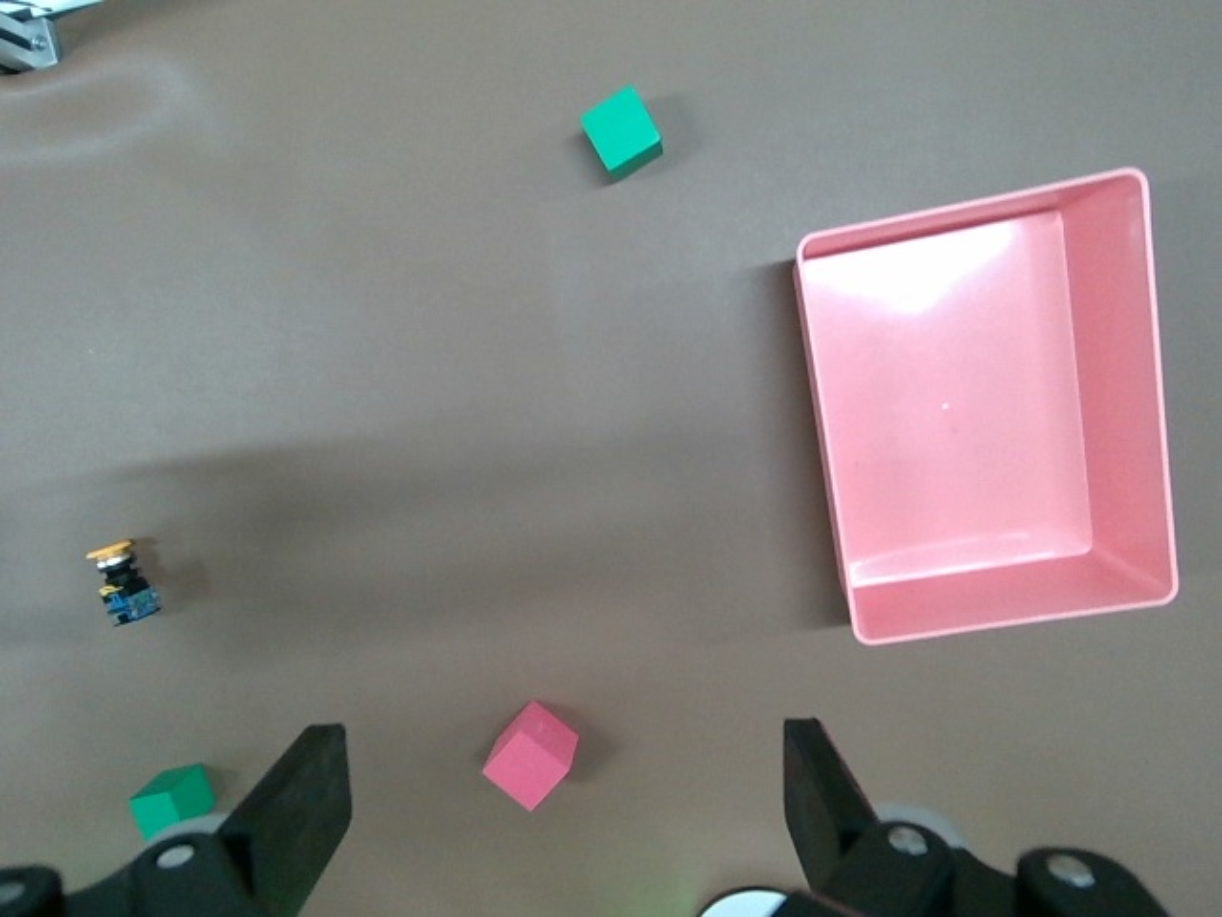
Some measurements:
How much is the width of the pink cube at pixel (537, 746)?
0.069 m, roughly.

Ranking the pink cube at pixel (537, 746) and the green cube at pixel (621, 132) by distance from the camera, which comes out farther?
The pink cube is the farther one.

Let me know the depth of the pink bin at pixel (982, 333).
0.627 m from the camera.

